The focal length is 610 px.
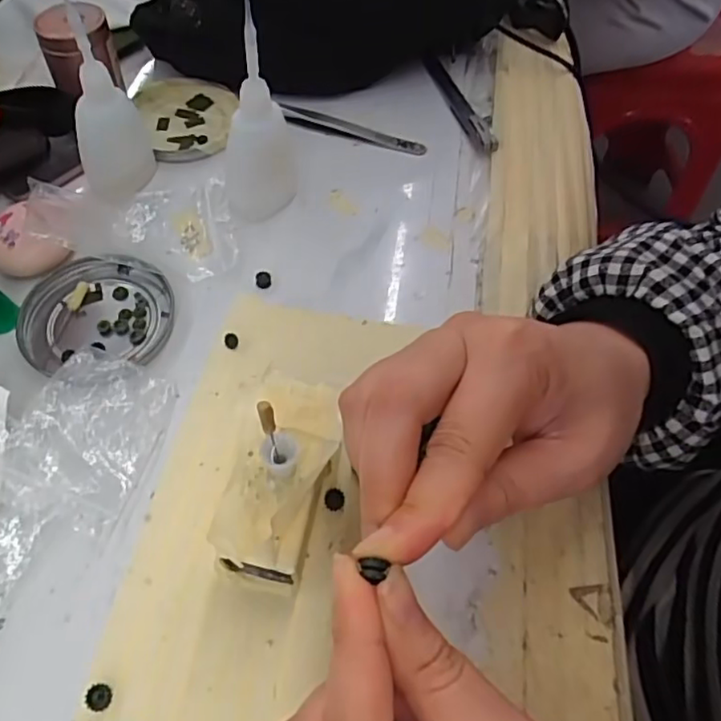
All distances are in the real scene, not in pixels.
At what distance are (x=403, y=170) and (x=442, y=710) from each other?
31.4 centimetres

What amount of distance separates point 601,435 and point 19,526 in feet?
0.748

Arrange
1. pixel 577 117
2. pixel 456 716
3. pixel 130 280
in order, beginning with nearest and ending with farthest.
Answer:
pixel 456 716
pixel 130 280
pixel 577 117

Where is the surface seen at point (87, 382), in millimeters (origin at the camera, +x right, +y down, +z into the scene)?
(-129, 10, 278)

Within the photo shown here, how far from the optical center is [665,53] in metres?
0.988

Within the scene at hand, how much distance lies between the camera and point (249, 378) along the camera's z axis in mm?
305

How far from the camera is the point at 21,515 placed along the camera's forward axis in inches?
9.84

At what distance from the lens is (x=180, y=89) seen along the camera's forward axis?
0.417 metres

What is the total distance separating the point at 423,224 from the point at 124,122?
18.6 centimetres

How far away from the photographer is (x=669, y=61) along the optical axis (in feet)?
3.339

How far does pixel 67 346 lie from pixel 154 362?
4.8cm

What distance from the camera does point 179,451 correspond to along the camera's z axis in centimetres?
28.3

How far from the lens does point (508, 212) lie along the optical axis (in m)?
0.367

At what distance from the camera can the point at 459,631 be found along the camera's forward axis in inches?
10.02

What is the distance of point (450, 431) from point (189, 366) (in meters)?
0.162

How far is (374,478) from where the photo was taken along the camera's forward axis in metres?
0.189

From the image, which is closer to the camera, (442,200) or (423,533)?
(423,533)

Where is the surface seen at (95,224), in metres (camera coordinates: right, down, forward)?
(-0.162, -0.082, 0.352)

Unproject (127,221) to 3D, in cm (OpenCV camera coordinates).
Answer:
(-13.9, -8.3, 34.8)

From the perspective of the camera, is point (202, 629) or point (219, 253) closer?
point (202, 629)

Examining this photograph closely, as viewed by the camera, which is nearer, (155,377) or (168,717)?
(168,717)

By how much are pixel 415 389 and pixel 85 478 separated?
0.526 feet

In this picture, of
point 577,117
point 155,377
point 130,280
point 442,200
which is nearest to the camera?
point 155,377
